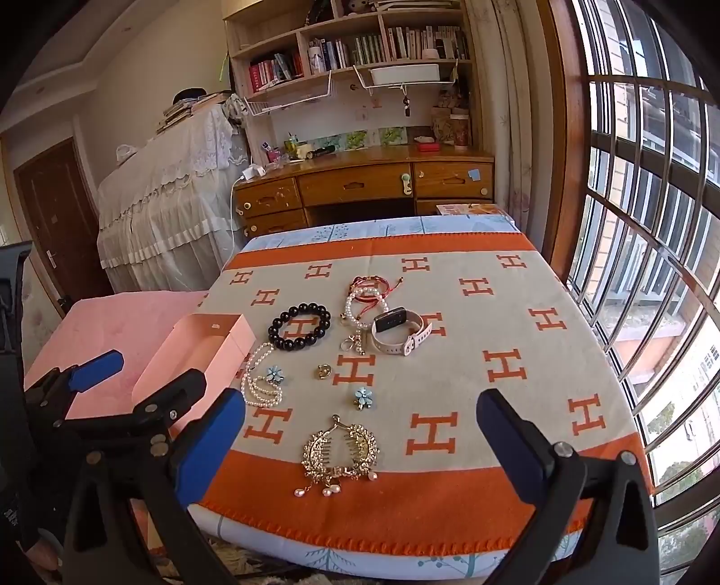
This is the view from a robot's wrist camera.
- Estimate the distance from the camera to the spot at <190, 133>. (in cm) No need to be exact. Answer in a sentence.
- I'd say 106 cm.
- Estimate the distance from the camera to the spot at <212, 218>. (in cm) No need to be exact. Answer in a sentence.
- I'd say 117 cm.
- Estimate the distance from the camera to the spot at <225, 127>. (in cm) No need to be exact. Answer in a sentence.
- I'd say 106 cm.
